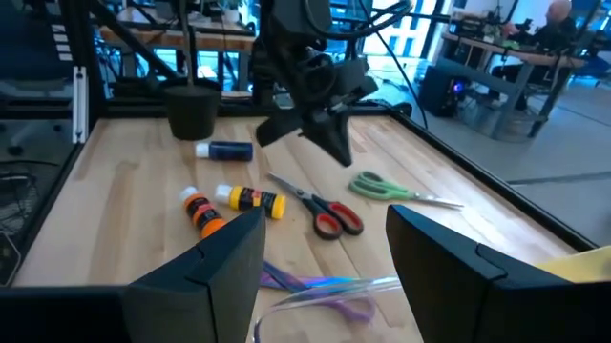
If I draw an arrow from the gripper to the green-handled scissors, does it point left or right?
right
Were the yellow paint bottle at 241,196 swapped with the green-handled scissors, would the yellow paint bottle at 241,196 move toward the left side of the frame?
no
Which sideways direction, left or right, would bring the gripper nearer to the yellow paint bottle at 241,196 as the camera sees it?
left
